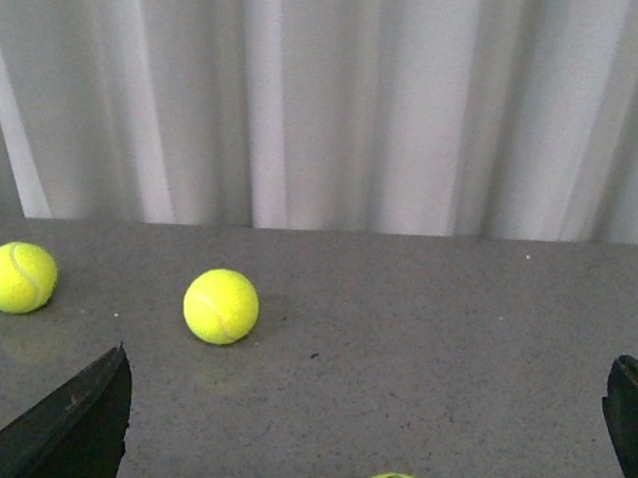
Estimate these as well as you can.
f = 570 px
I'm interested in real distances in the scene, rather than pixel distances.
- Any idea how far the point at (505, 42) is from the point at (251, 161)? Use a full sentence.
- In the real scene, the point at (505, 42) and the point at (251, 161) are separated by 31.3 cm, point to point.
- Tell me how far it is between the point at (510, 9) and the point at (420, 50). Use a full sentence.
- Going straight from the point at (510, 9) to the point at (420, 50) covers 10.2 cm.
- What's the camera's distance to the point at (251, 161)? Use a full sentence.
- The camera sees the point at (251, 161) at a depth of 67.7 cm.
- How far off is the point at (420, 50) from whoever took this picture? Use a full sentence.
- As far as I can tell, the point at (420, 50) is 60.2 cm from the camera.
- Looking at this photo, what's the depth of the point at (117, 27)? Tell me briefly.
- The depth of the point at (117, 27) is 59.9 cm.
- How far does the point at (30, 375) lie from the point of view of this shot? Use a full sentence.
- From the lens, the point at (30, 375) is about 47.7 cm away.
